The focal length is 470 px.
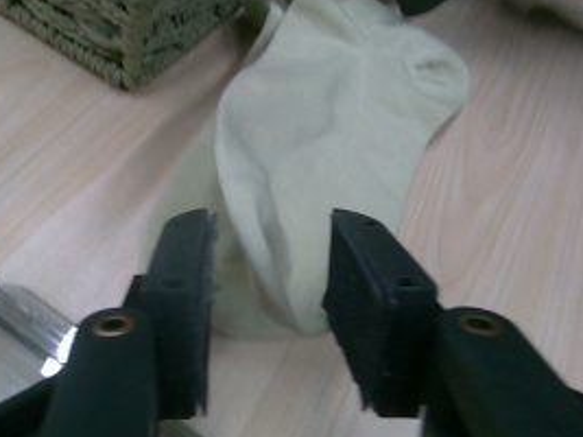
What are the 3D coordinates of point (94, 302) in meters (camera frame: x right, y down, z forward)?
(-0.055, 0.024, 0.127)

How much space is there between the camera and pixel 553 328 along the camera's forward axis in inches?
7.07

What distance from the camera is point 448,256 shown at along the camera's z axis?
0.180 m

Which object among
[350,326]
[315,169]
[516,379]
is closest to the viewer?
[516,379]

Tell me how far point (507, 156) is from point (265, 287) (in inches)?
5.98

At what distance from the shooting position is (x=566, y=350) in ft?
0.579

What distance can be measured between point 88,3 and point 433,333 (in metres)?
0.144

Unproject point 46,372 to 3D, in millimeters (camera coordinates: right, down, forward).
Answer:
(-62, 39, 112)

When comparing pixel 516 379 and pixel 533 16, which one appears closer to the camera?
pixel 516 379

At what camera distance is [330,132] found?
0.602ft

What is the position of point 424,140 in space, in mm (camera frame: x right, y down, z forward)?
(54, -32, 207)

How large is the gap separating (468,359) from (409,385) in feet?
0.055

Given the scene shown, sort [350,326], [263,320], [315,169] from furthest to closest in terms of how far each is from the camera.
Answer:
[315,169] > [263,320] > [350,326]

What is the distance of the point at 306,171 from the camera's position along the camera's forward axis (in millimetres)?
169

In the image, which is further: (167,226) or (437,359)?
(167,226)

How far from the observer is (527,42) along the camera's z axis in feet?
0.930

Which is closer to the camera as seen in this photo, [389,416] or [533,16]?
[389,416]

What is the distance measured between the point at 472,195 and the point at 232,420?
5.24 inches

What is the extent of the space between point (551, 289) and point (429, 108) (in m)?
0.086

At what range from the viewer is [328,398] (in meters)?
0.137

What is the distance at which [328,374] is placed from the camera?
0.141 metres

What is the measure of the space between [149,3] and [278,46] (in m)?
0.064

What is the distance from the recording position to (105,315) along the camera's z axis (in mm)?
69
